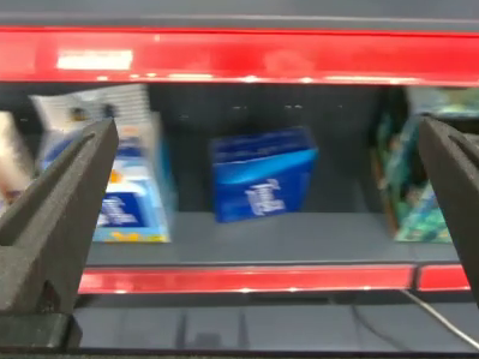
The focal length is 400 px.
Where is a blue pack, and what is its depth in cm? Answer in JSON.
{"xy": [262, 162], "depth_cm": 55.2}
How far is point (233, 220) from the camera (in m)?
0.65
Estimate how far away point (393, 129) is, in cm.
63.5
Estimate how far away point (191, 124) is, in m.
0.76
